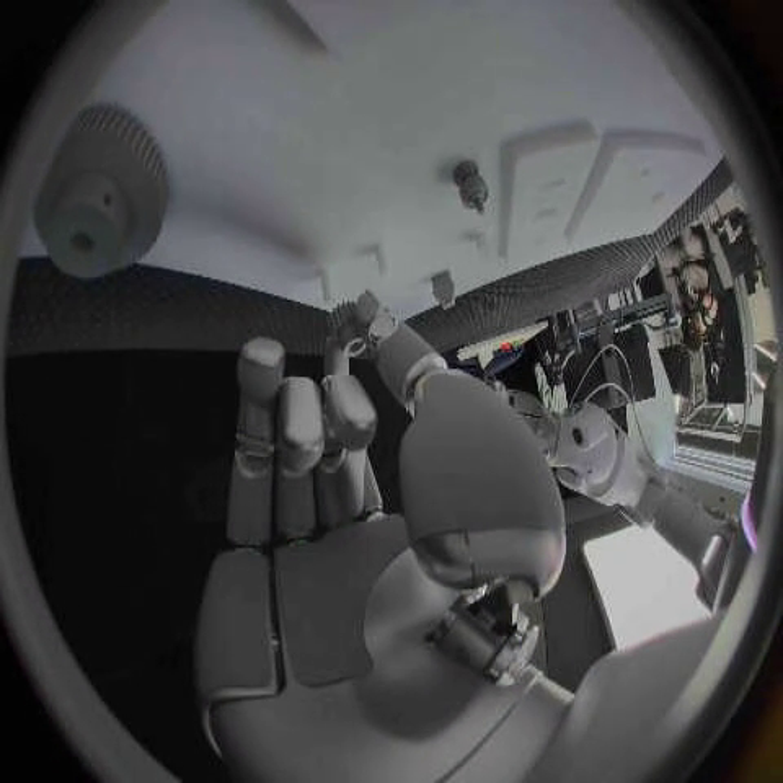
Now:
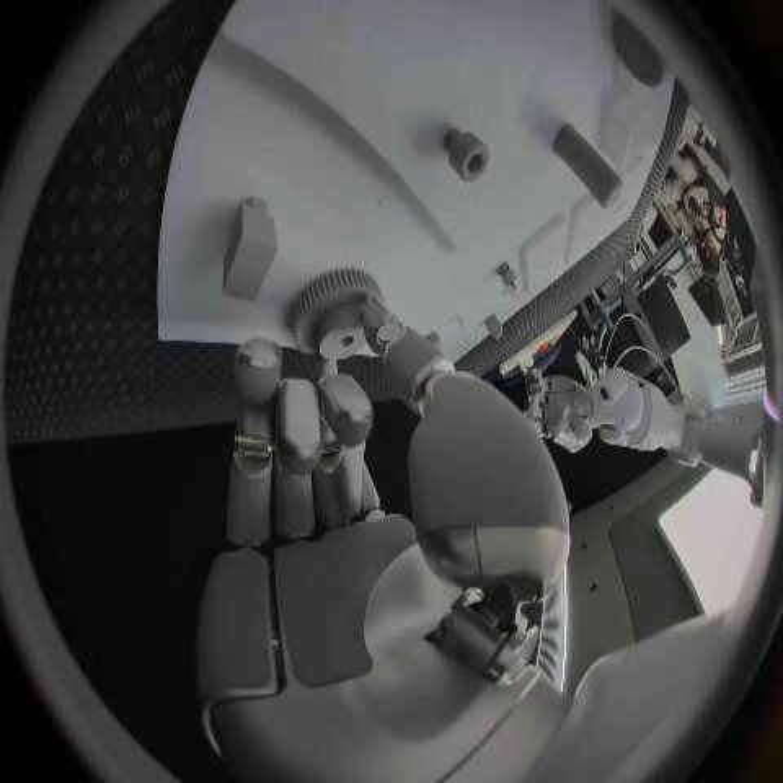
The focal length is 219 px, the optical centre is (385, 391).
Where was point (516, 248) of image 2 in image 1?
[494, 143]
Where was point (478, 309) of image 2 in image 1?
[417, 248]
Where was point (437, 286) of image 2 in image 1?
[309, 155]
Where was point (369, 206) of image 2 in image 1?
out of view
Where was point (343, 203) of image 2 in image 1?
out of view
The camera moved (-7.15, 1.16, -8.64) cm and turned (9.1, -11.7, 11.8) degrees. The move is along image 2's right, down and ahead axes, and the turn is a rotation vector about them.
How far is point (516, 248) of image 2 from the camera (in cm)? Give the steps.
In image 1: (494, 143)
Lens distortion: too large to triangulate
Depth by eye ≈ 16.0 cm
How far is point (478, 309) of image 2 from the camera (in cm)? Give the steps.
In image 1: (417, 248)
Lens distortion: too large to triangulate
Depth by eye ≈ 23.7 cm
